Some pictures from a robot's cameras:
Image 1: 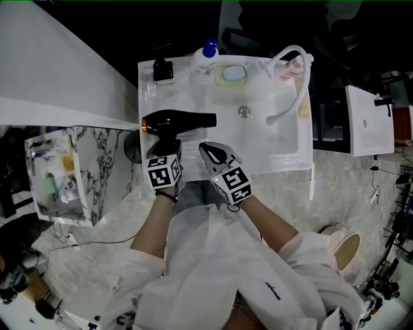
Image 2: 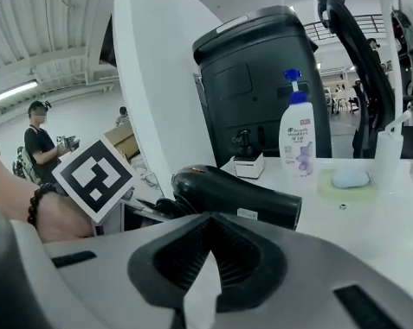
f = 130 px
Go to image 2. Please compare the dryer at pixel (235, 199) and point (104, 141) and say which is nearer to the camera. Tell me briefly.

Point (104, 141) is closer to the camera.

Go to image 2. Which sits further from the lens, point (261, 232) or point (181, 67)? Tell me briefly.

Point (181, 67), it's more distant.

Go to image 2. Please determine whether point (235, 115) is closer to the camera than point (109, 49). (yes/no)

yes

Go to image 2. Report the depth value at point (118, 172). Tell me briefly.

About 116 mm from the camera.

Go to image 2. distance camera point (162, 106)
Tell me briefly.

Its depth is about 425 mm.

